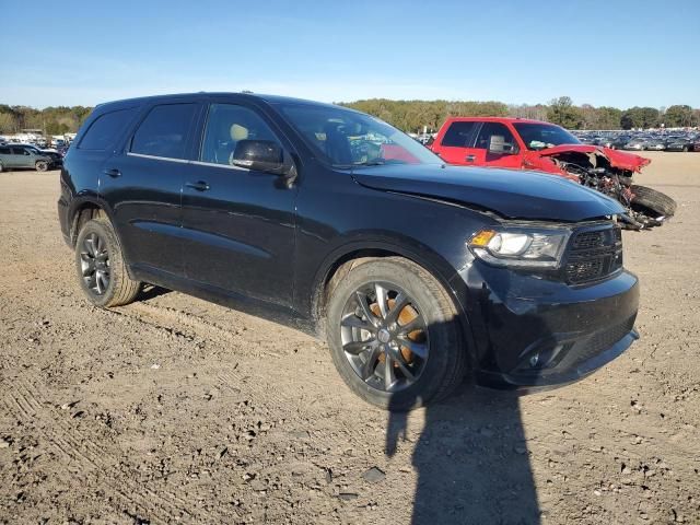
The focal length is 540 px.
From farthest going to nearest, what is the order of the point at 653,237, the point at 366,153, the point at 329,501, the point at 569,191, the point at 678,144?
the point at 678,144, the point at 653,237, the point at 366,153, the point at 569,191, the point at 329,501

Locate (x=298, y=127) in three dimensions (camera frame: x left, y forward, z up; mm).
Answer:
(349, 3639, 909)

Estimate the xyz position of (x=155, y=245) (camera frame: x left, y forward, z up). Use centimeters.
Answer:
(154, 429, 13)

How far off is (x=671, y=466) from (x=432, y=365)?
1253 mm

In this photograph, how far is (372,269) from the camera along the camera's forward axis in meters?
3.08

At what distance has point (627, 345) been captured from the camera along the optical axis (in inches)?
127

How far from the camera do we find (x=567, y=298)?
2.74 meters

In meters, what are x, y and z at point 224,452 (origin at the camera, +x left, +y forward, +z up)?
(0.64, 2.76, -0.97)

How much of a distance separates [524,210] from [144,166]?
3.02 metres

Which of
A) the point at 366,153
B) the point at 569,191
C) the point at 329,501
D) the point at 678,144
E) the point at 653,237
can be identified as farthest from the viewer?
the point at 678,144

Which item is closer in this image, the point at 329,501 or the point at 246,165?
the point at 329,501

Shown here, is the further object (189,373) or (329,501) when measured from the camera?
(189,373)

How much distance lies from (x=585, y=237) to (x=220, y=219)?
2.34 m

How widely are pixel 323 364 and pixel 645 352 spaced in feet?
8.04

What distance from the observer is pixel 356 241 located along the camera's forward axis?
122 inches

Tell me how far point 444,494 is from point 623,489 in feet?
2.74

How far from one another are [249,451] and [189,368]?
1.18m

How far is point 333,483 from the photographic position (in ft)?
8.28

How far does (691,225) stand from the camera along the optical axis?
1023 cm

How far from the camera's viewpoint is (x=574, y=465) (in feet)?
8.80

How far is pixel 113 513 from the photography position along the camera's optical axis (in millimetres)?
2287

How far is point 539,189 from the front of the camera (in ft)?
10.1

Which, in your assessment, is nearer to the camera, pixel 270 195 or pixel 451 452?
pixel 451 452
